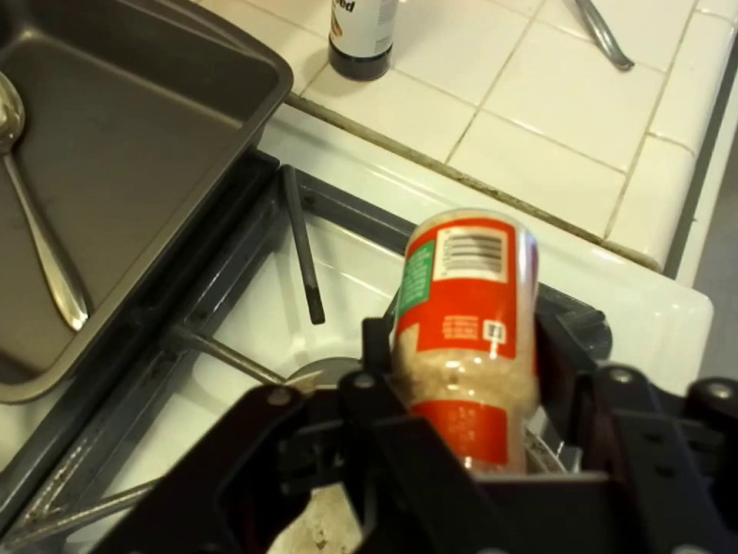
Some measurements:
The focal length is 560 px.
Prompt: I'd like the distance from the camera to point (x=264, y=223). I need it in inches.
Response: ~13.8 in

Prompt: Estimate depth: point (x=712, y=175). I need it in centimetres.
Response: ~45.2 cm

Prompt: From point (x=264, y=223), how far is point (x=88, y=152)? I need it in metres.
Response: ~0.112 m

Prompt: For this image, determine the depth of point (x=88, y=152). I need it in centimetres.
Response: ~33.6 cm

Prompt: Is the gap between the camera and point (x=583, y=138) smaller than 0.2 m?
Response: no

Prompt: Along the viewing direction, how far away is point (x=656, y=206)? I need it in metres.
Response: ~0.374 m

